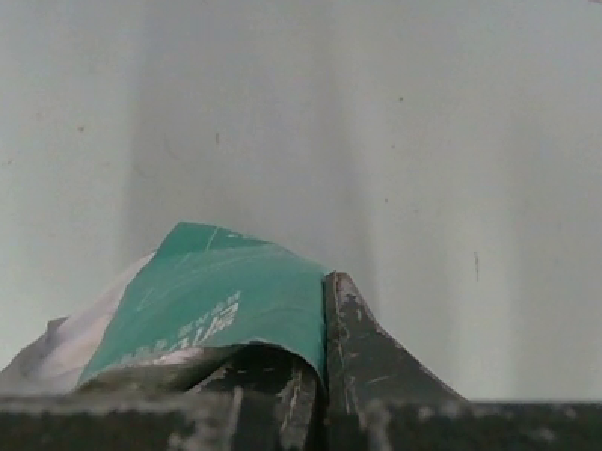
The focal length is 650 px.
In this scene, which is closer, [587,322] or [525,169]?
[587,322]

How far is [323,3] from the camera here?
0.60m

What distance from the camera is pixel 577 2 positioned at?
0.67m

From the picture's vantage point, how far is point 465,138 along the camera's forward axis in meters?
0.59

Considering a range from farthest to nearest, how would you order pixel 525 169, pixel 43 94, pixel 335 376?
pixel 525 169, pixel 43 94, pixel 335 376

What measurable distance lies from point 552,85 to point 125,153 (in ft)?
1.35

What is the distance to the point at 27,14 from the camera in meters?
0.53

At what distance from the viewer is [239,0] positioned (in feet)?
1.90

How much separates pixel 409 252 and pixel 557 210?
156 mm

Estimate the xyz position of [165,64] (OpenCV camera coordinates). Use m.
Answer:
(-0.113, -0.135, 0.544)

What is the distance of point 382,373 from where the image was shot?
0.288ft

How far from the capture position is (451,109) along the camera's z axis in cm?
59.5

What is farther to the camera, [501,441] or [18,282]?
[18,282]

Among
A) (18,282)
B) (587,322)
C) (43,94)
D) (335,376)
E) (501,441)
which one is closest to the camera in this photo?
(501,441)

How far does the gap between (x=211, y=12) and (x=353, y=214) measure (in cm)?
21.8

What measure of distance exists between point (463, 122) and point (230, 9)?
23.5 cm

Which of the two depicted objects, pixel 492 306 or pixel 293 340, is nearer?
pixel 293 340

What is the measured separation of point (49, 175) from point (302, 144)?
20.1 cm

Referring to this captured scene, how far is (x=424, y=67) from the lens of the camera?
1.977 feet

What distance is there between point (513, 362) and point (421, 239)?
4.99 inches

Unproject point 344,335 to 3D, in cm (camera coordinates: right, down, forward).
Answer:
(0.7, 1.7, 10.3)

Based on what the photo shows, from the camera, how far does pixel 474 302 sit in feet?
1.77

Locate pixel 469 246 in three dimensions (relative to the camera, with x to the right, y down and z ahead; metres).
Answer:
(0.146, 0.018, 0.554)
